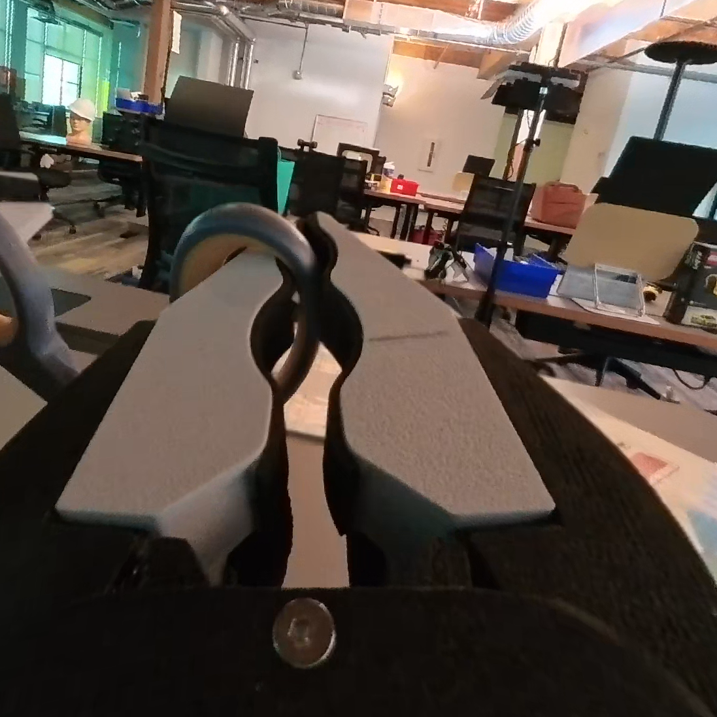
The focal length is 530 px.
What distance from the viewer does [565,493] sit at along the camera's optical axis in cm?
7.3

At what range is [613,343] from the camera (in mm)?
1779

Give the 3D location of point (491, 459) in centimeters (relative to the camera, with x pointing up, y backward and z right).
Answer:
(-1.2, -7.6, 1.7)

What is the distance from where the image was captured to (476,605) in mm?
59

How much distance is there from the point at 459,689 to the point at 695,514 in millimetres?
401

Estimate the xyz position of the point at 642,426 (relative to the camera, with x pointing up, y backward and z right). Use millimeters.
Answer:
(-56, -551, 267)

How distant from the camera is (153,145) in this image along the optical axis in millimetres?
1231

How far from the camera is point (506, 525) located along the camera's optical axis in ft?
0.23

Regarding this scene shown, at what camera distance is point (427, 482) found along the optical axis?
0.239 ft

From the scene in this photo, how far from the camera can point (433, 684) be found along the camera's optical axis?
0.05 meters

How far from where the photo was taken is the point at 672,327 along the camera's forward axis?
5.731ft

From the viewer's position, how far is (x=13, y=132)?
3628 mm

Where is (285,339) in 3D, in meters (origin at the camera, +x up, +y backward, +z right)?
(0.005, -0.109, -0.016)
